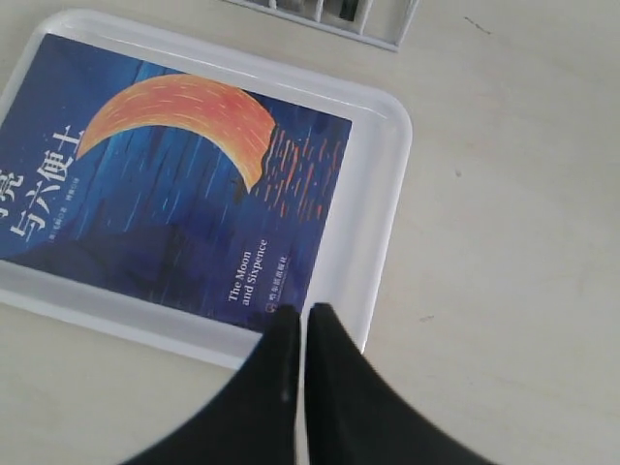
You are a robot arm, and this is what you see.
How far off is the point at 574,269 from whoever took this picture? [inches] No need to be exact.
About 12 in from the camera.
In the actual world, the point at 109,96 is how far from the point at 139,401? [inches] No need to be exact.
That's roughly 7 in.
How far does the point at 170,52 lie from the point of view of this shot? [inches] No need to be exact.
13 in.
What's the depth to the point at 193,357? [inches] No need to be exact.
Somewhere near 11 in.
